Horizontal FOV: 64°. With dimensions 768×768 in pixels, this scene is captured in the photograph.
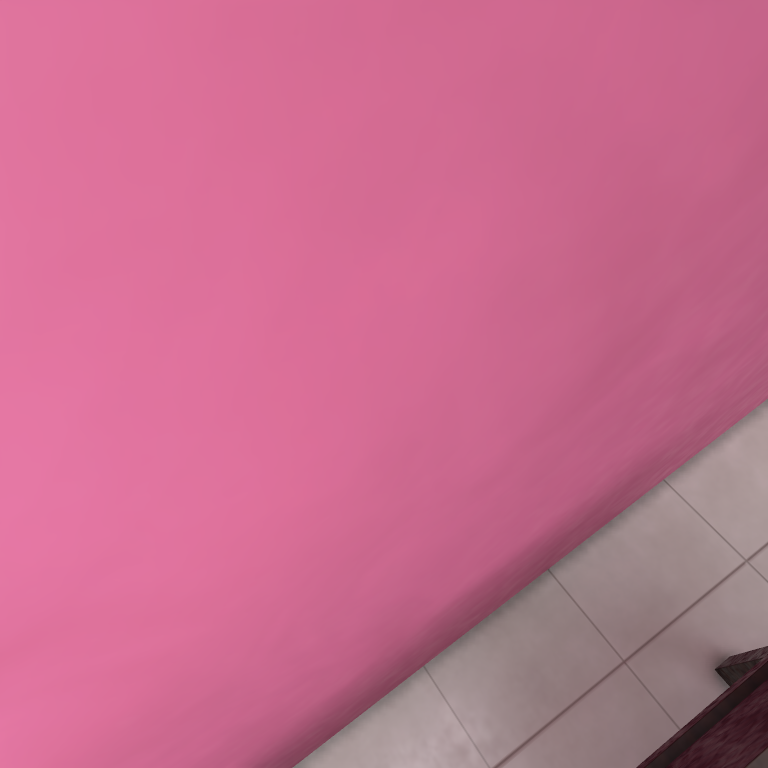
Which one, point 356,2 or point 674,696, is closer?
point 356,2

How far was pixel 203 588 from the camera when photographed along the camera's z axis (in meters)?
0.55

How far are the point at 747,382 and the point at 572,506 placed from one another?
0.56 metres

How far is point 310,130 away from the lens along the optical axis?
27.6cm

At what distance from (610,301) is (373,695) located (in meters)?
1.33

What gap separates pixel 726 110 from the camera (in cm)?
48.0

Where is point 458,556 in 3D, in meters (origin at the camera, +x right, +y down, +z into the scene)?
(0.125, 0.289, 1.027)

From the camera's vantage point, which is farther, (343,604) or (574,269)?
(343,604)

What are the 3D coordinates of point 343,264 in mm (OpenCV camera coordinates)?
(-23, -68, 352)

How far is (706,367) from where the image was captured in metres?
1.09

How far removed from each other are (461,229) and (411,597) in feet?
2.62

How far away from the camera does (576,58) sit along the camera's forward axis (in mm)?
342

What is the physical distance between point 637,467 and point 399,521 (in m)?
0.91

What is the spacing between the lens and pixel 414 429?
22.33 inches

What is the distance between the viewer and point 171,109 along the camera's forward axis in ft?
0.77

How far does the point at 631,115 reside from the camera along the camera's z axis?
41.1cm

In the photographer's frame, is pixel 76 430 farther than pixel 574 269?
No

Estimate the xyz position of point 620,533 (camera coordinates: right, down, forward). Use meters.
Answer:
(0.696, 0.440, 1.806)

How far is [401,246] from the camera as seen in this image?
1.214 ft

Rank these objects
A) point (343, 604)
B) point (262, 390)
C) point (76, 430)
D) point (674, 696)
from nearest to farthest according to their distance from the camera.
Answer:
point (76, 430), point (262, 390), point (343, 604), point (674, 696)

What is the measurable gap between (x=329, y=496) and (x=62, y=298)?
343 mm

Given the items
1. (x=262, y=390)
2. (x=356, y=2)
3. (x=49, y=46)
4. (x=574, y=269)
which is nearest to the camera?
(x=49, y=46)

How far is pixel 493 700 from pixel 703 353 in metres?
1.14
